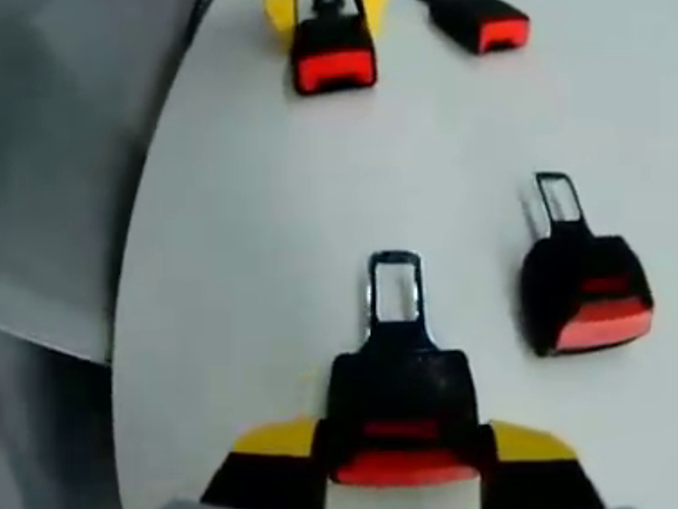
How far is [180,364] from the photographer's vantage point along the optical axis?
151mm

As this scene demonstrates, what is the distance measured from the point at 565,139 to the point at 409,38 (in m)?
0.139

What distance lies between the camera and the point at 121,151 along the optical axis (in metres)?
0.226

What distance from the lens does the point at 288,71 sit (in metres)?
0.239

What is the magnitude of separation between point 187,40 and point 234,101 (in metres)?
0.169

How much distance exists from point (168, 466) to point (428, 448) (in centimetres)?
10.8

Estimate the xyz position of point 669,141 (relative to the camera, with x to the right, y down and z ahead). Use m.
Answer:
(0.228, -0.083, 0.183)

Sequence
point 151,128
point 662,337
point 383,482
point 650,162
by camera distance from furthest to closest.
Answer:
point 151,128 > point 650,162 > point 662,337 > point 383,482

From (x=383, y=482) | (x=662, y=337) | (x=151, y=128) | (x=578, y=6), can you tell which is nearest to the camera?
(x=383, y=482)

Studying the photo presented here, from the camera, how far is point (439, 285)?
0.156 metres

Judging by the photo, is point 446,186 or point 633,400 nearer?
point 633,400

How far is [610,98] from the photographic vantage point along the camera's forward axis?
206 millimetres

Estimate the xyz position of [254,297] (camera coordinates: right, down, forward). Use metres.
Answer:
(-0.037, 0.018, 0.162)

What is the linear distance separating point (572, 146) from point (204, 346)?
8.73 inches

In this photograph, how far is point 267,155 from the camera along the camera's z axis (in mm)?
202

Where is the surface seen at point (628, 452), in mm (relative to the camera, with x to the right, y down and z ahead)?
(117, 84, 108)

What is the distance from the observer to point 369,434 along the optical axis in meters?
0.106

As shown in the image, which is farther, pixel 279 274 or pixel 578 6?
pixel 578 6

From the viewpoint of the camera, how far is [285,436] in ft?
0.311

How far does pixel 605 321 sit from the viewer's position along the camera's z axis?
11.7 cm

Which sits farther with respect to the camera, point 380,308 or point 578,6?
point 578,6

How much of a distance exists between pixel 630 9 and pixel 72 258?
23.19 inches

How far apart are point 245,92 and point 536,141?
0.186 meters
